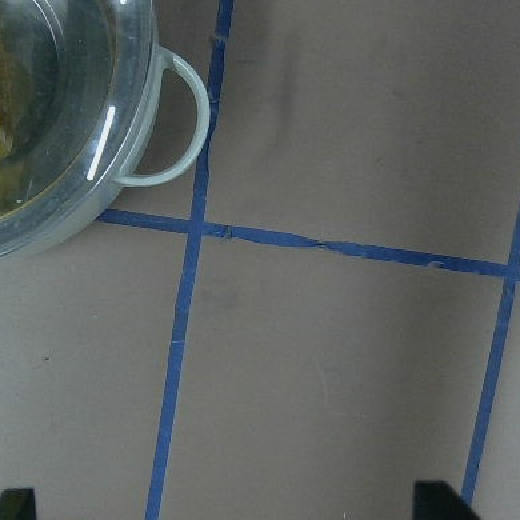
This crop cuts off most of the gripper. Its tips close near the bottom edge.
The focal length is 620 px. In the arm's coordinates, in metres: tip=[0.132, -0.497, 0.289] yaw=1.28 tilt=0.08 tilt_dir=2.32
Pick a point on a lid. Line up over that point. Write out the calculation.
Lid: at (38, 75)
Spot straight below the gripper: (177, 336)
Error right in the image ≈ -0.085 m
Error up in the image ≈ 0.177 m
Image right, in the arm's axes = (cos(yaw), sin(yaw)) = (cos(1.28), sin(1.28)) = (0.287, 0.958)
Image up, in the arm's axes = (-sin(yaw), cos(yaw)) = (-0.958, 0.287)
Move = error right × image right + error up × image up = -0.085 × (0.287, 0.958) + 0.177 × (-0.958, 0.287) = (-0.194, -0.031) m
New position = tip + move = (0.132, -0.497) + (-0.194, -0.031) = (-0.062, -0.528) m
Length of the move = √((-0.194)² + (-0.031)²) = 0.196 m
Lined up already (within 0.02 m)? 0.196 ≥ 0.02, so no
